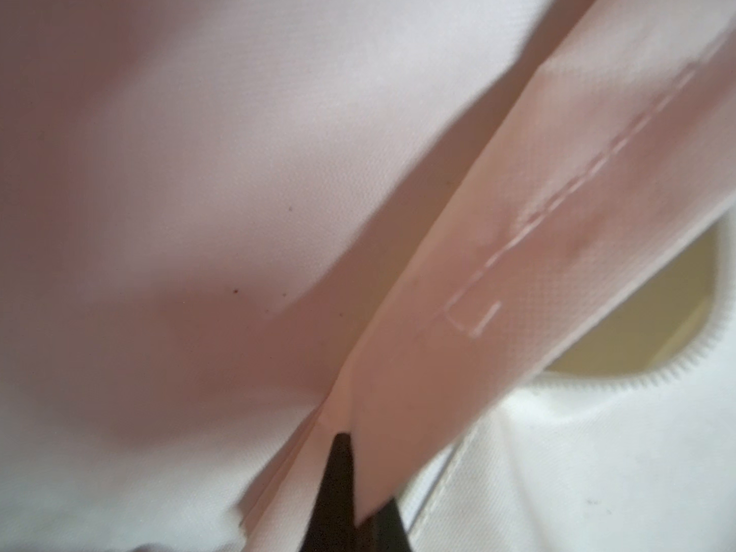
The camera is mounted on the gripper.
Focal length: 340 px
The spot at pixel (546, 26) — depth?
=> 7.6 cm
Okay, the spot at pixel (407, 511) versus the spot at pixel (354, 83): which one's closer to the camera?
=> the spot at pixel (354, 83)
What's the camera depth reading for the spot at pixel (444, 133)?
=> 8.5 cm
